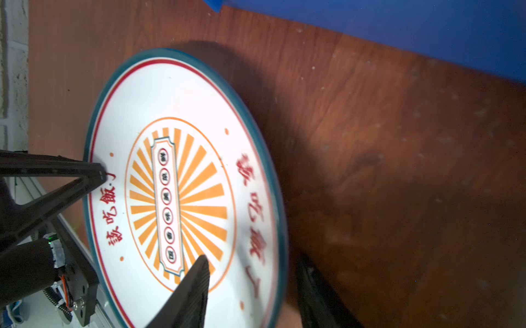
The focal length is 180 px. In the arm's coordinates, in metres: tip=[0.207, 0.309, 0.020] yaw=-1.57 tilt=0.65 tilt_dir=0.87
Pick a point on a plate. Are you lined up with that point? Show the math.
Plate: pixel (187, 199)
Spot straight below the gripper: (250, 264)
Gap right in the picture: about -0.054 m
Gap up in the picture: about 0.023 m
Picture right, in the arm's axes = (cos(yaw), sin(yaw)) = (cos(-1.57), sin(-1.57)) = (0.001, -1.000)
Picture up, in the arm's axes = (-sin(yaw), cos(yaw)) = (1.000, 0.001)
Move = gap right * picture right + gap up * picture up = -0.054 * (0.001, -1.000) + 0.023 * (1.000, 0.001) = (0.023, 0.054) m
Target = tip + move = (0.207, 0.309) + (0.023, 0.054) = (0.230, 0.363) m
Length of the move = sqrt(0.023^2 + 0.054^2) = 0.059 m
Lined up (within 0.02 m)? 0.059 >= 0.02, so no
